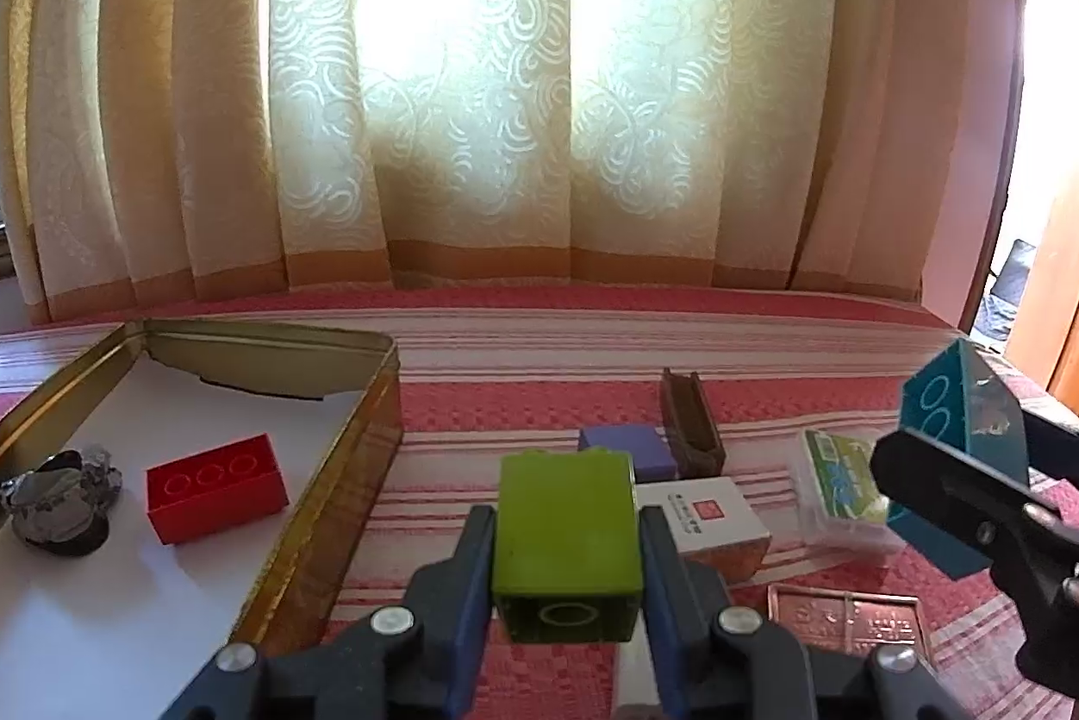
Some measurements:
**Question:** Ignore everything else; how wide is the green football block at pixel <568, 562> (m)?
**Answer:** About 0.030 meters, judging by the image.

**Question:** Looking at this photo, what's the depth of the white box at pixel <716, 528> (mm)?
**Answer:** Estimated at 198 millimeters.

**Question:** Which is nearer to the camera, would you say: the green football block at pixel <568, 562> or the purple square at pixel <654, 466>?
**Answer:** The green football block, by the look of it.

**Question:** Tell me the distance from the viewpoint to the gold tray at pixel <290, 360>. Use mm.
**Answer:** Maybe 265 millimeters.

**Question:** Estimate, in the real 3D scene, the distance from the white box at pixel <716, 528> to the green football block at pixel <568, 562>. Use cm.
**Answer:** They're about 11.2 centimeters apart.

